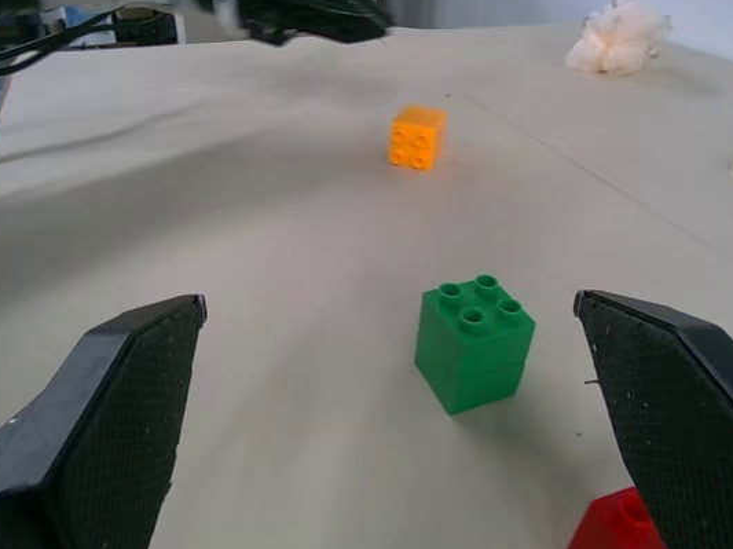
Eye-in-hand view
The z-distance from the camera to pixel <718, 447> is 2.5in.
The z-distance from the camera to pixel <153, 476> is 3.0in.
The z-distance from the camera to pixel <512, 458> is 7.7in.
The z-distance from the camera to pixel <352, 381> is 8.8in.
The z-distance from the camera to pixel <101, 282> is 10.6in.
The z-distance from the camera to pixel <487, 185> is 14.5in.
